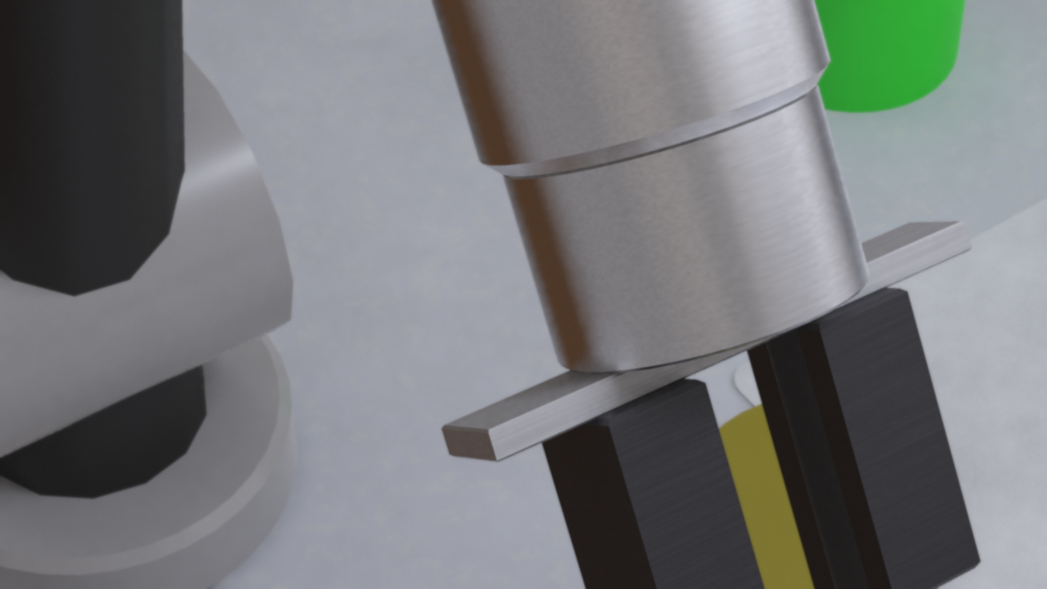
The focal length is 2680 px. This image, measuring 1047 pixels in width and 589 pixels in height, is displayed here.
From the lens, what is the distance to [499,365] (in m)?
1.00

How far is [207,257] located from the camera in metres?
0.85

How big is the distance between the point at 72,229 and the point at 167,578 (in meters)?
0.16

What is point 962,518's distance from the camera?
0.51m

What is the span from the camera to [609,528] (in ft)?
1.57

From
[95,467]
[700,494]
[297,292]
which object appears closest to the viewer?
[700,494]

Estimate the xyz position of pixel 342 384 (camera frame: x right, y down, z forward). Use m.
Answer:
(-0.067, 0.033, 0.994)

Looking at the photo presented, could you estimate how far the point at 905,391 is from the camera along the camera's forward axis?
501mm

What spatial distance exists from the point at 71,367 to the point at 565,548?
0.20m

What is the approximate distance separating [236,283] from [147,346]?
35 mm

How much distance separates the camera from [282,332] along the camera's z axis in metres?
1.01

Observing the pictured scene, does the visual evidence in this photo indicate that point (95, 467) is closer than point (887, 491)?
No

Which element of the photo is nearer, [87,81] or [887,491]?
[887,491]

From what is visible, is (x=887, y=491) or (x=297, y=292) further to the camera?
(x=297, y=292)

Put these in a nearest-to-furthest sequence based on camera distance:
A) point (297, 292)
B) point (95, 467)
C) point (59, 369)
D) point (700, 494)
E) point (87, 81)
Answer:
point (700, 494) < point (87, 81) < point (59, 369) < point (95, 467) < point (297, 292)

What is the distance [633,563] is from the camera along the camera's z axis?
0.48 metres

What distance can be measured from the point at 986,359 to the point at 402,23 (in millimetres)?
296

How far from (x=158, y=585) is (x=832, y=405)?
1.507 feet

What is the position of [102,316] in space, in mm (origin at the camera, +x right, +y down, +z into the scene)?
(-132, 7, 840)

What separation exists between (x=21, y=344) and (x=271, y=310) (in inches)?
3.55

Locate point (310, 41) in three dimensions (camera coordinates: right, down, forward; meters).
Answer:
(-0.089, -0.106, 1.126)

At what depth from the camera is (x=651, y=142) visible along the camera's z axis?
17.93 inches

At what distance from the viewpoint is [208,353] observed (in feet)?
2.89
